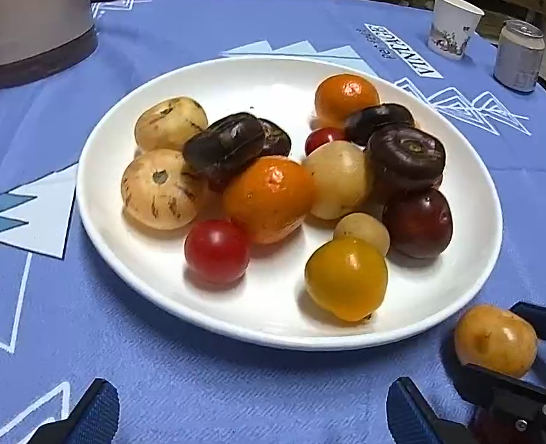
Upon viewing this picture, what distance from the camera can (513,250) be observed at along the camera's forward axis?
0.25 m

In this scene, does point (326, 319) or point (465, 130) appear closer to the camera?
point (326, 319)

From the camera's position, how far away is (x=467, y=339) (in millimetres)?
168

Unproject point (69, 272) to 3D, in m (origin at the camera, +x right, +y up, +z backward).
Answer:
(-0.113, -0.025, -0.201)

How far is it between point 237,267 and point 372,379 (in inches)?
3.27

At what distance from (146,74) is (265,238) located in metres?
0.26

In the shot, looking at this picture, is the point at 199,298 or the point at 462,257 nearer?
the point at 199,298

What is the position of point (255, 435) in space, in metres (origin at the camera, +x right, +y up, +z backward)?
(-0.007, -0.090, -0.152)

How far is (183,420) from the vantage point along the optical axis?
15.3cm

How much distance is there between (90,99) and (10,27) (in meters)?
0.14

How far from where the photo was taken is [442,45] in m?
0.49

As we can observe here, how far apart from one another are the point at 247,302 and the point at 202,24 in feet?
1.37

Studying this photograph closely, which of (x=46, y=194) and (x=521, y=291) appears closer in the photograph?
(x=521, y=291)

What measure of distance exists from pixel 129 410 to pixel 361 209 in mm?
157

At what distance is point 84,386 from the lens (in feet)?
0.52

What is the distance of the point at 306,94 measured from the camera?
12.77 inches

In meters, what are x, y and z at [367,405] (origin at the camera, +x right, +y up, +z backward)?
(0.044, -0.083, -0.166)

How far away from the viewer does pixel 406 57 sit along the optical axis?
0.47 metres

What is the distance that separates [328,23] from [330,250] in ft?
1.51

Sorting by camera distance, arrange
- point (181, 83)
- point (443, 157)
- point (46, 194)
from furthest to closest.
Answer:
point (181, 83), point (46, 194), point (443, 157)

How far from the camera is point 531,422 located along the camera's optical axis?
0.11m

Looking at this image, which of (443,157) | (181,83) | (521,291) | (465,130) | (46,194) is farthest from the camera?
(465,130)

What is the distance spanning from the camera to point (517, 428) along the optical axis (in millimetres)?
118
